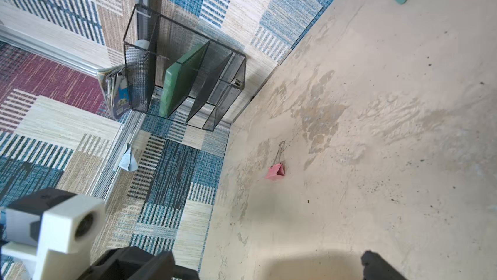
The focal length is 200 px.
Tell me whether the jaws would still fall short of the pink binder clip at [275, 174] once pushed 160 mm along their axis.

yes

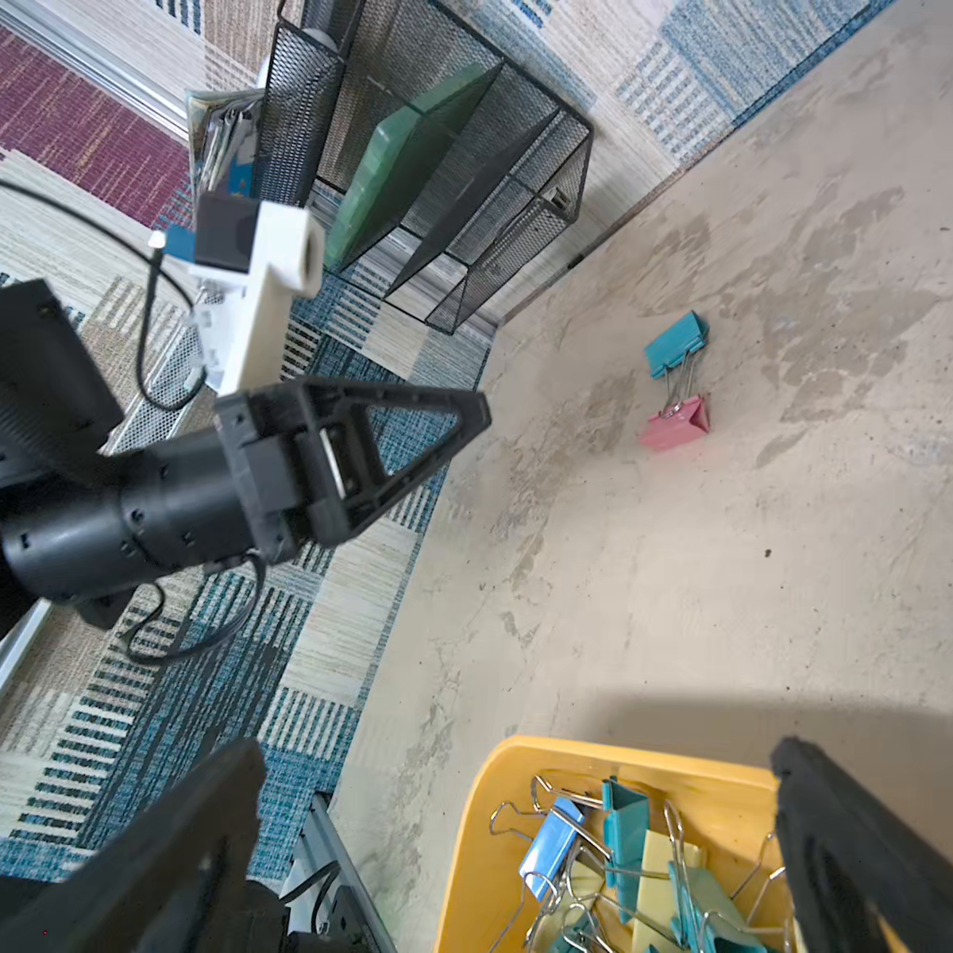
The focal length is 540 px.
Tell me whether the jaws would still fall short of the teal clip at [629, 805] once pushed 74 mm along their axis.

yes

